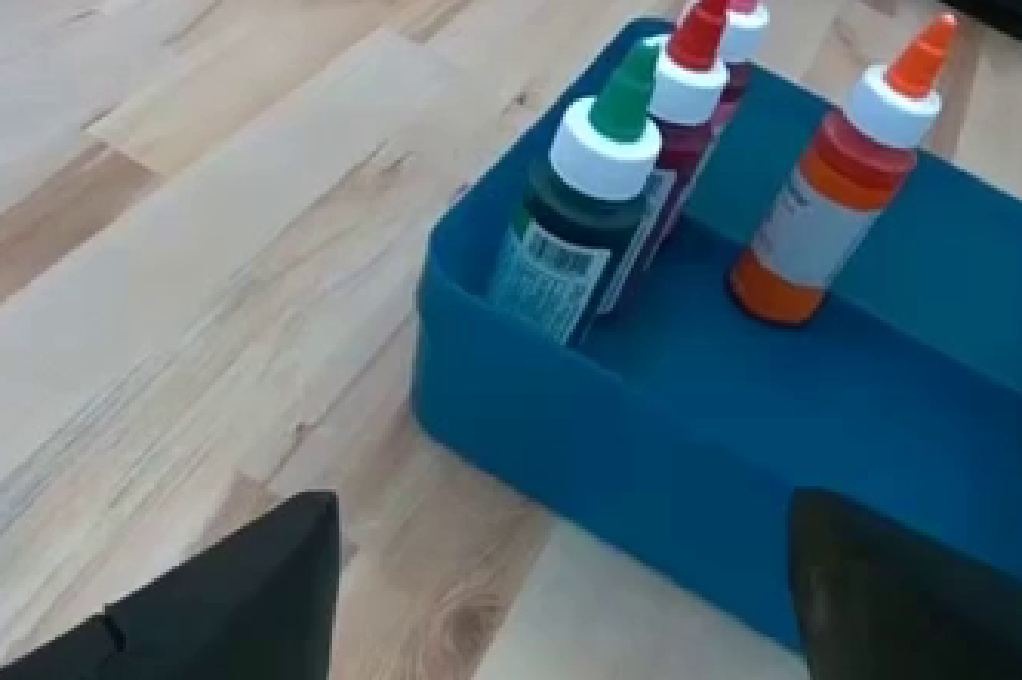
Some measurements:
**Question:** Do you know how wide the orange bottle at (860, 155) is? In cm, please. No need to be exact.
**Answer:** Approximately 3 centimetres.

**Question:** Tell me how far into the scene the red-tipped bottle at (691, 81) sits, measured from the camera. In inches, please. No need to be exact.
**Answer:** Close to 11 inches.

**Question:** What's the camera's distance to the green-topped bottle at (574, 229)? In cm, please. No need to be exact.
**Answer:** Approximately 27 centimetres.

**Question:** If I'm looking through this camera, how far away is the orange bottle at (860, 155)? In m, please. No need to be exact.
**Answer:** 0.33 metres or so.

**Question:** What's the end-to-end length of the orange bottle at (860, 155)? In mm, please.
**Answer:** About 119 millimetres.

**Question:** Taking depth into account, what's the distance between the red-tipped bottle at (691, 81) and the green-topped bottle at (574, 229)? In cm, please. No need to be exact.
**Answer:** Approximately 6 centimetres.

